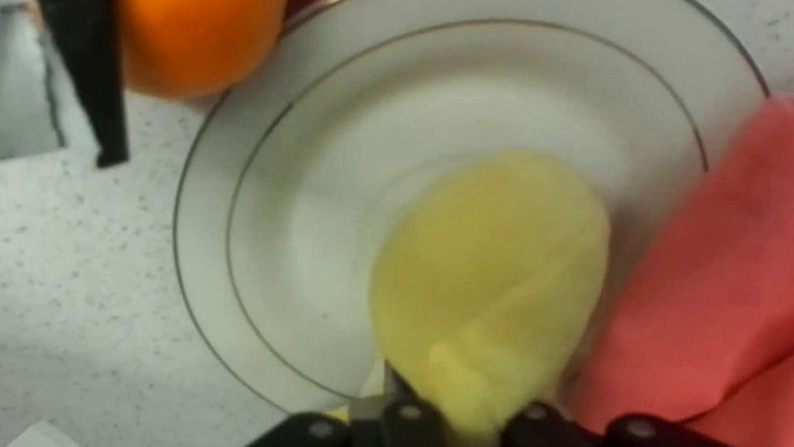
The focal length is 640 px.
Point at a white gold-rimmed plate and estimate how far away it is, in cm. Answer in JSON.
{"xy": [308, 253], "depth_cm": 18.8}
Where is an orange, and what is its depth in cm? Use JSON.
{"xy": [199, 36], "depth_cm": 10.7}
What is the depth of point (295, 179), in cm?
17.1
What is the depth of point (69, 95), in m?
0.101
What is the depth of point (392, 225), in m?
0.179
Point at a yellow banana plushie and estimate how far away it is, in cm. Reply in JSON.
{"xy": [491, 271], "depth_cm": 13.1}
